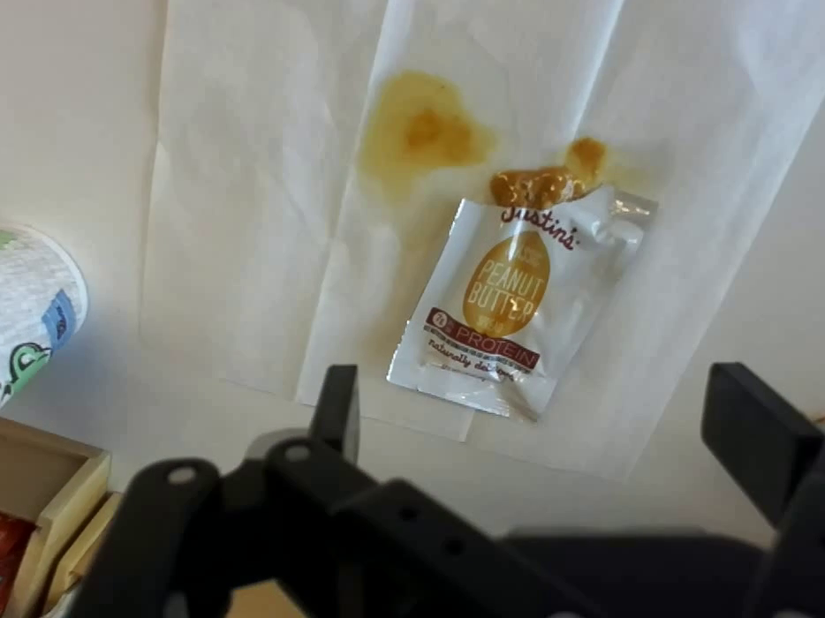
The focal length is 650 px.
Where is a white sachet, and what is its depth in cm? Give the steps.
Position in the image: (498, 363)
Endpoints: (440, 256), (594, 324)
Apparent size = √((594 - 440)² + (324 - 256)²) = 168 px
Real size ≈ 7.3 cm
Depth = focal length · real size / apparent size = 650 · 7.3 / 168 = 28.2 cm
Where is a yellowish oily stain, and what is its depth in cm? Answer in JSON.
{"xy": [419, 136], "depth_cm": 26.0}
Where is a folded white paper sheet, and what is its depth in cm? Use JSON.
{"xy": [242, 248], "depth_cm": 28.8}
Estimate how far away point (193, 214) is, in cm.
28.4
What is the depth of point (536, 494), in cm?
32.7
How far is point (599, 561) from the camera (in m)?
0.090
